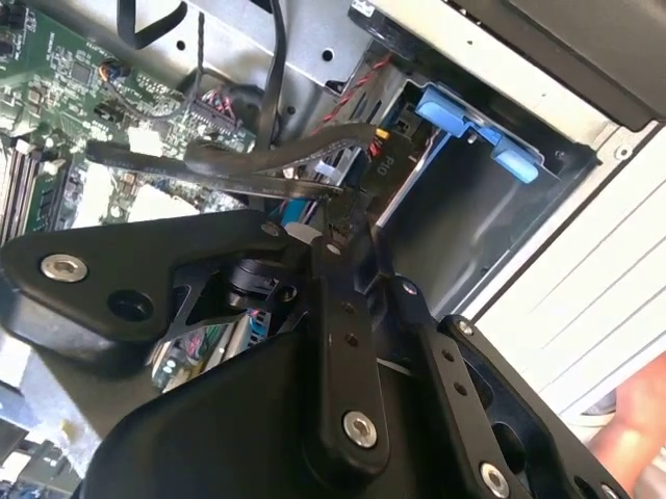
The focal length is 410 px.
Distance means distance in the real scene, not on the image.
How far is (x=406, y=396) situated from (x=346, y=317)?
0.067ft

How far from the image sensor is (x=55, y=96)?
10.79 inches

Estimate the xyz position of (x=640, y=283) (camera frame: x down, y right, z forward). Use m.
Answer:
(0.029, 0.262, 0.346)

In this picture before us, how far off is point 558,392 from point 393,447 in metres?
0.416

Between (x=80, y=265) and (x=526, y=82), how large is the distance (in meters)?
0.124

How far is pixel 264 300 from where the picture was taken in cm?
10.8

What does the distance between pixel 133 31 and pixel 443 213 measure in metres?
0.180

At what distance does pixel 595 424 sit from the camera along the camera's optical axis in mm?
591

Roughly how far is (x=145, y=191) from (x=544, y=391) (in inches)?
16.15

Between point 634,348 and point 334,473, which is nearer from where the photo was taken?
point 334,473

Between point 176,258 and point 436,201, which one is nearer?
point 176,258

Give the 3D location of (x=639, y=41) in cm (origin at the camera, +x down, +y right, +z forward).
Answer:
(-5.8, 8.6, 11.4)

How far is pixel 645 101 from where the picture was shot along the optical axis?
0.120 meters

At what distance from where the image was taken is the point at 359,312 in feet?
0.304

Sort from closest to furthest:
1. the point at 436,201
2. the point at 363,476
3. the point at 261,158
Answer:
the point at 363,476 → the point at 261,158 → the point at 436,201

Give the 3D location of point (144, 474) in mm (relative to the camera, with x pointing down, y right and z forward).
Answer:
(29, -24, 52)

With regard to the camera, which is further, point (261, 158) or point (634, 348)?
point (634, 348)

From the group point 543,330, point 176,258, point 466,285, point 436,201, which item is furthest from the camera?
point 543,330

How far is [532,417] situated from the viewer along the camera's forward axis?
0.293ft

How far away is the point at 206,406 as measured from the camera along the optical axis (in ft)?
0.210

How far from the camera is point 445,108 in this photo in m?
0.134

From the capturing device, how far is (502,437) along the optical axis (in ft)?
0.309
